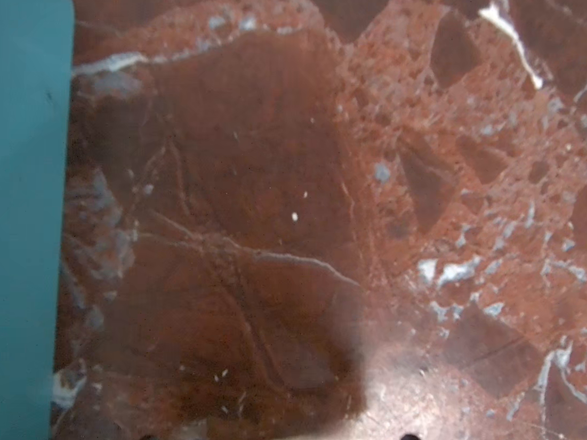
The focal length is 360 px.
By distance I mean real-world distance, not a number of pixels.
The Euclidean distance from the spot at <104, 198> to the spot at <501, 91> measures 11.3cm.
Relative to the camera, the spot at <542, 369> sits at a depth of 11.5cm.
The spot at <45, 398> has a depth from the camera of 8.8cm.
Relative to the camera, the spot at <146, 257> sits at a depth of 9.4cm.
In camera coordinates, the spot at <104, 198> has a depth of 9.2cm.
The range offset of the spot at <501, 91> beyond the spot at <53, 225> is 2.3cm.
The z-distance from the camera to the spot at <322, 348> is 10.3cm.
